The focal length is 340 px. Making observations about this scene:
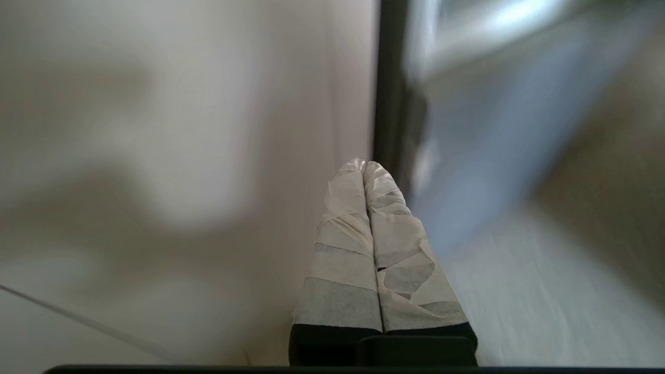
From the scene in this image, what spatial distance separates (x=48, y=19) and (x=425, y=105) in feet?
1.291

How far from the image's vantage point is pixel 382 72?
1.610 feet

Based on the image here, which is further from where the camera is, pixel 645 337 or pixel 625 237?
pixel 625 237

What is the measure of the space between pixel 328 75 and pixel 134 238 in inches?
12.70

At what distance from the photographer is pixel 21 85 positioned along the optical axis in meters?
0.259

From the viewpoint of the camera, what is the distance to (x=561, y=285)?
1099mm

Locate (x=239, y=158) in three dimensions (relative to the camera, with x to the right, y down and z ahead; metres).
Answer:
(-0.120, -0.040, 0.438)

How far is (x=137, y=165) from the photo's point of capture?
0.363 m

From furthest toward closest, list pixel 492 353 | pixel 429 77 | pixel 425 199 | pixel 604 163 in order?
pixel 604 163
pixel 492 353
pixel 425 199
pixel 429 77

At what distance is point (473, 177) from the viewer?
2.393 ft

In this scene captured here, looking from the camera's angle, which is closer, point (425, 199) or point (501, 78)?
point (501, 78)

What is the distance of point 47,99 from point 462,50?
1.632ft

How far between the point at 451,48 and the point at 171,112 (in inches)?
15.11

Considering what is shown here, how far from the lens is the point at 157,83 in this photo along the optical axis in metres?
0.314

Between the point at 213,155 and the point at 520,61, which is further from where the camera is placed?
the point at 520,61

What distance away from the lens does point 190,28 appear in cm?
29.5

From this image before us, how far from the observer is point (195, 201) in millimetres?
448

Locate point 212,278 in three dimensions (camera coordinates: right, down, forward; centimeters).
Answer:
(-21.5, 16.0, 60.9)

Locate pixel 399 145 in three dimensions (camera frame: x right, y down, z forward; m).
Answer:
(0.113, -0.073, 0.570)

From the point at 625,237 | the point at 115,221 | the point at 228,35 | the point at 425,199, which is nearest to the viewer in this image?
the point at 228,35

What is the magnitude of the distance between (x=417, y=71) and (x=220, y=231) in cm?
37.6

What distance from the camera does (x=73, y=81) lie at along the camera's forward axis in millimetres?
275

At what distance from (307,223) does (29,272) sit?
402 mm
